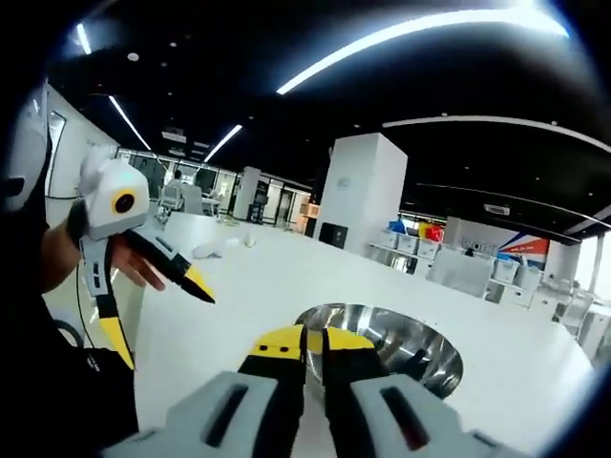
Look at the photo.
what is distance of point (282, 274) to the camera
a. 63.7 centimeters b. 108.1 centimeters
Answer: a. 63.7 centimeters
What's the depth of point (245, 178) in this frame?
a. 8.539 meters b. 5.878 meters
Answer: b. 5.878 meters
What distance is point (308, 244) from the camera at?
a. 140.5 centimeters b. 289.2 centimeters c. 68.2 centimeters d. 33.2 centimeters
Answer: a. 140.5 centimeters
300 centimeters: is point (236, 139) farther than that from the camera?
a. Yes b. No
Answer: a. Yes
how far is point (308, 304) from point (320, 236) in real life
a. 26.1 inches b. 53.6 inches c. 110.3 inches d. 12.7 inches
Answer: c. 110.3 inches
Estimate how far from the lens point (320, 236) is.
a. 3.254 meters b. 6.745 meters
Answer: a. 3.254 meters
